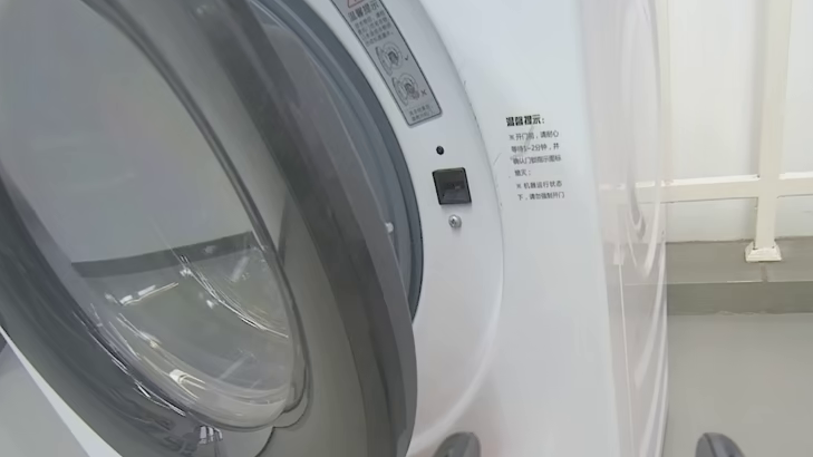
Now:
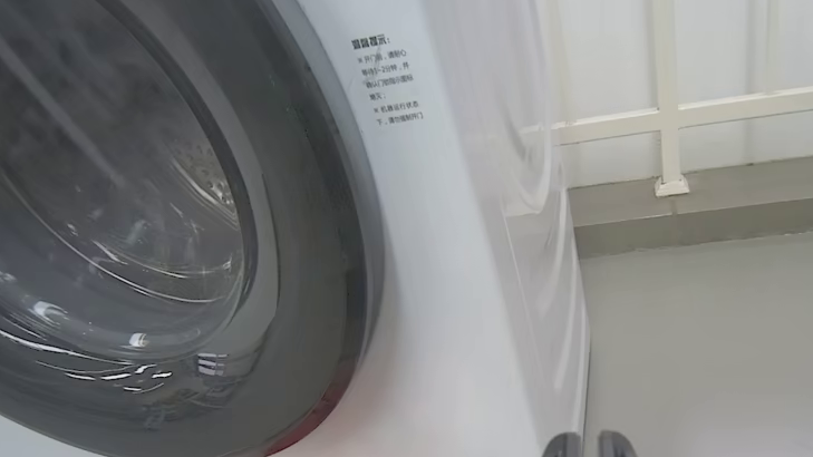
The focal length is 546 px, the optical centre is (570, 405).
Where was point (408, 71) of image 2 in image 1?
[557, 152]
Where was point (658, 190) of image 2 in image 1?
[749, 254]
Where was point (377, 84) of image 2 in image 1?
[524, 161]
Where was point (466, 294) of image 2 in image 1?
[576, 369]
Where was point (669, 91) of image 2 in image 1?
[772, 161]
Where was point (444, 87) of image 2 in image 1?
[591, 169]
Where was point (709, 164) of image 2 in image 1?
[802, 232]
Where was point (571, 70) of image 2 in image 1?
[673, 132]
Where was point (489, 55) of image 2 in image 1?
[625, 131]
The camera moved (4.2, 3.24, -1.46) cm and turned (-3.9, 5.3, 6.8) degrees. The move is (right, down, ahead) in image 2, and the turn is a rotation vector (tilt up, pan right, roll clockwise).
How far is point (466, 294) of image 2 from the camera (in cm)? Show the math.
In image 1: (576, 369)
Lens distortion: small
Corrected for the turn = (576, 369) rotated by (3.9, -5.3, -6.8) degrees = (519, 334)
Shift in x = 519 − 466 = 53 px
Pixels from centre = 519 − 570 = -51 px
Depth = (focal length × move right − pixels from centre × move ahead) ÷ shift = (546 × 4.2 − (-51) × (-1.46)) ÷ 53 = (2293.2 − 74.46) ÷ 53 = 2218.74 ÷ 53 = 41.9 cm
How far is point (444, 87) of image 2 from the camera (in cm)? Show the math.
In image 1: (591, 169)
Lens distortion: small
Corrected for the turn = (591, 169) rotated by (3.9, -5.3, -6.8) degrees = (509, 125)
Shift in x = 509 − 444 = 65 px
Pixels from centre = 509 − 570 = -61 px
Depth = (focal length × move right − pixels from centre × move ahead) ÷ shift = (546 × 4.2 − (-61) × (-1.46)) ÷ 65 = (2293.2 − 89.06) ÷ 65 = 2204.14 ÷ 65 = 33.9 cm
